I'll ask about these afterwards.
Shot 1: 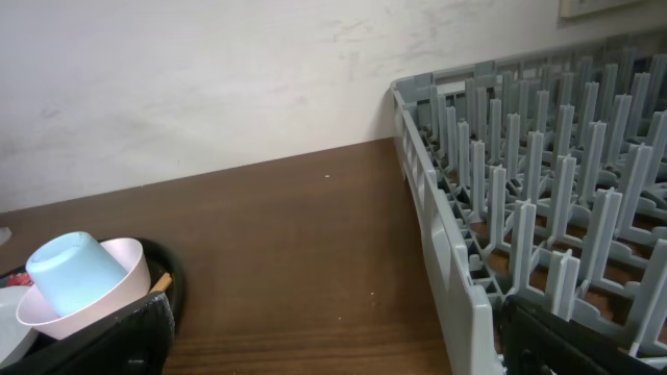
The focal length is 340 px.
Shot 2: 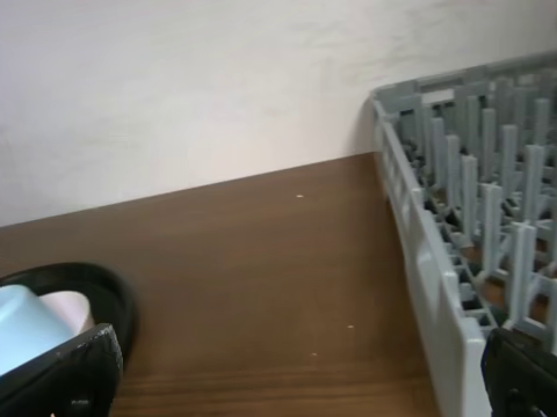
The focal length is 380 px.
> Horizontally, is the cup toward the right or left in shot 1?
Left
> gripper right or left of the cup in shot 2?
Right
